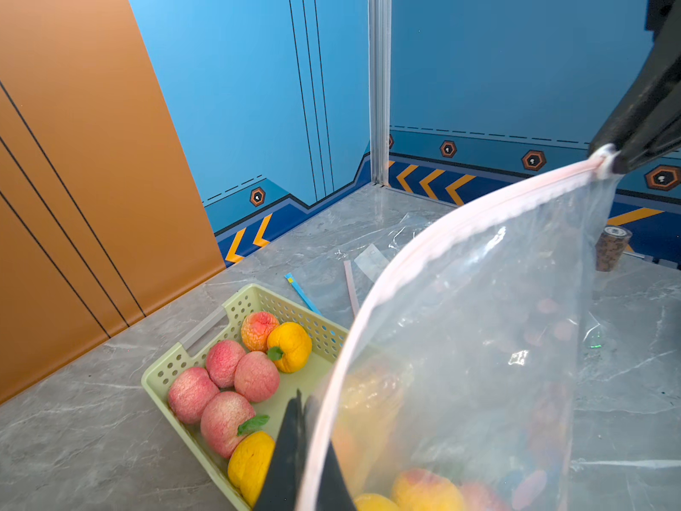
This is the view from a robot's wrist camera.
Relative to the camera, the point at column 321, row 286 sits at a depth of 588 millimetres.
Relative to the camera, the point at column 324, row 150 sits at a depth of 805 millimetres.
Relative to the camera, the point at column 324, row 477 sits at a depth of 64 millimetres.
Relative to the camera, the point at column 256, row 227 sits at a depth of 722 millimetres.
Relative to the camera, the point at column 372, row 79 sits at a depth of 837 millimetres.
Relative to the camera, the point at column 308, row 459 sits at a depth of 69 millimetres.
